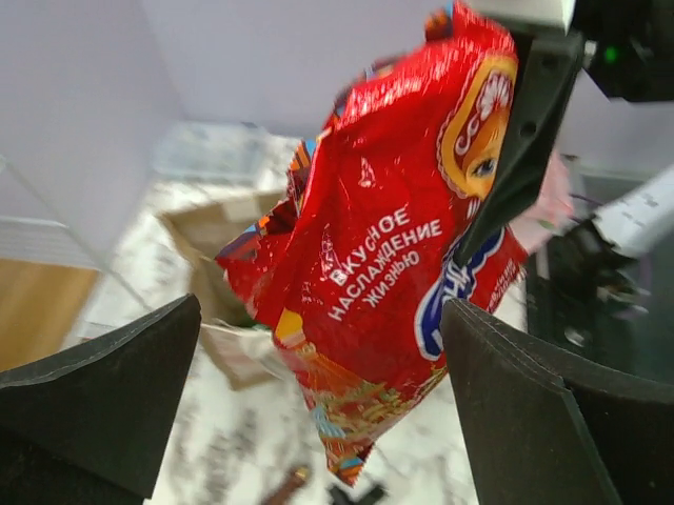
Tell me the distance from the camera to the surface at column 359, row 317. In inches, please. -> About 7.9 in.
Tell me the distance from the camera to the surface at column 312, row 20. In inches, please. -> About 27.3 in.
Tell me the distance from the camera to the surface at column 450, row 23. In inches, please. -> About 8.1 in.
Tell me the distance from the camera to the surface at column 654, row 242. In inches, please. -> About 20.5 in.
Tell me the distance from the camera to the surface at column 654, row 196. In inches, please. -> About 19.5 in.
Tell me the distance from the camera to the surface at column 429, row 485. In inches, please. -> About 20.6 in.
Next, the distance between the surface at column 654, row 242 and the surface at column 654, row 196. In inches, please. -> About 2.6 in.
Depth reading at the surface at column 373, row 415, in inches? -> About 9.4 in.
